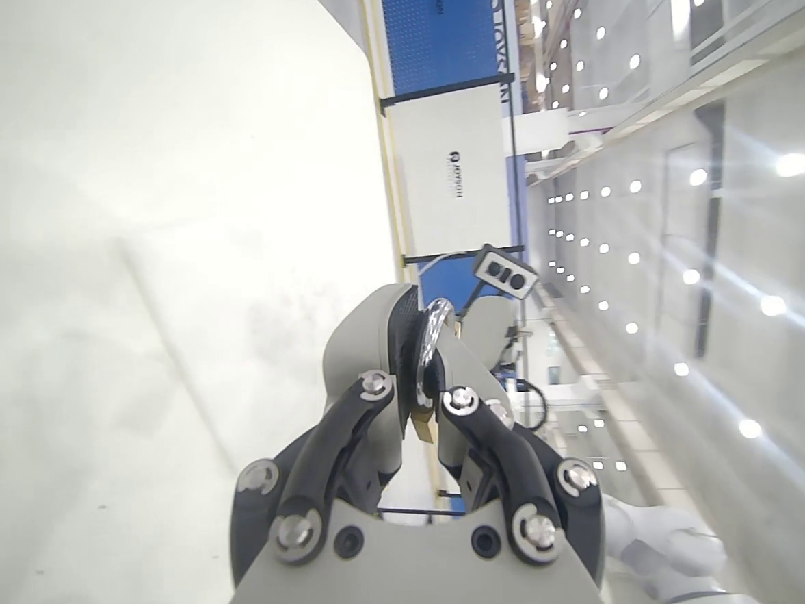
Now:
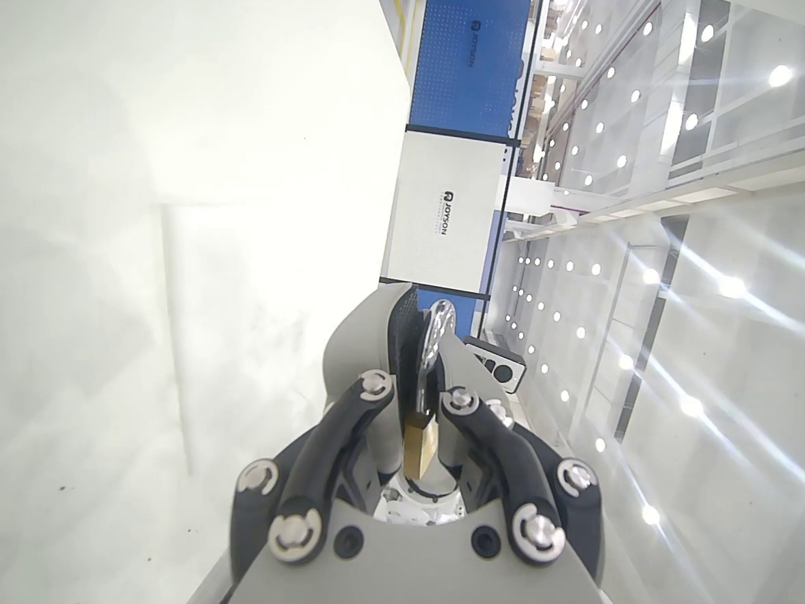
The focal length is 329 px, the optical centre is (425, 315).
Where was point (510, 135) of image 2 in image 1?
[503, 71]
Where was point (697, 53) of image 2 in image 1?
out of view
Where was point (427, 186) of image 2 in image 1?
[429, 153]
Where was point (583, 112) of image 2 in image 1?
[578, 22]
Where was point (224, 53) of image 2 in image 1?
[131, 87]
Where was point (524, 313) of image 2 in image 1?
[568, 254]
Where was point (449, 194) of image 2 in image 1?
[454, 154]
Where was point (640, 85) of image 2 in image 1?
out of view
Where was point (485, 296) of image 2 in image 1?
[519, 248]
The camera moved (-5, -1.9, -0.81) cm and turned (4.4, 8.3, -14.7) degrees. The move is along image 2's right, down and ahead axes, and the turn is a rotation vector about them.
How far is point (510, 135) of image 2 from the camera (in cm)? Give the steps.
Match in image 1: (503, 71)
Lens distortion: small
With the camera's turn undone = (503, 71) rotated by (-4.4, -8.3, 14.7) degrees = (503, 134)
Disparity in x = 503 - 510 = -7 px, too small to triangulate
Depth ≈ 279.7 cm
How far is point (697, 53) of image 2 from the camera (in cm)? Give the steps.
Match in image 1: out of view, so can't triangulate
Depth ≈ 458.7 cm
